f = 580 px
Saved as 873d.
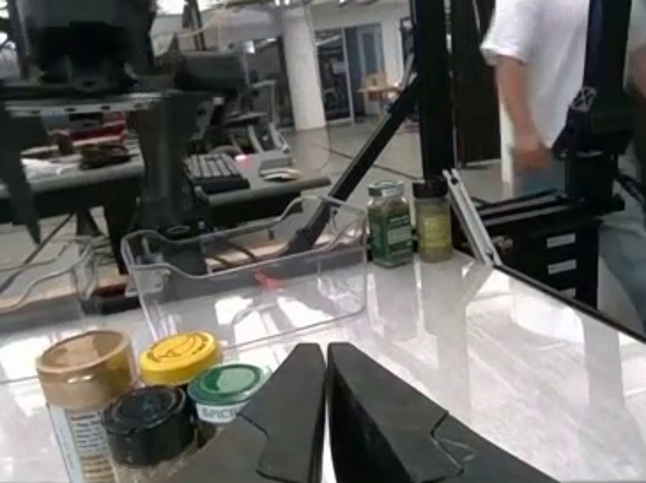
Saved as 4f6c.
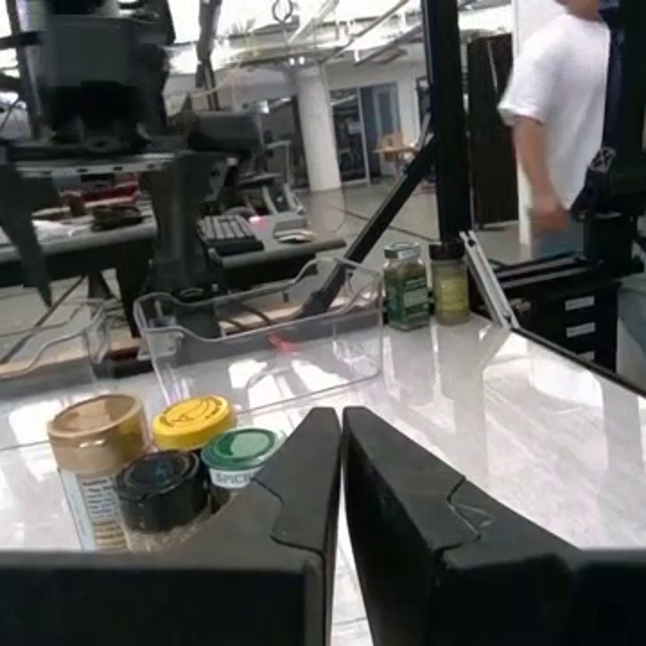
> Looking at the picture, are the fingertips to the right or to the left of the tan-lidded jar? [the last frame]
Right
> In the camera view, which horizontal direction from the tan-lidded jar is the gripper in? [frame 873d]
Right
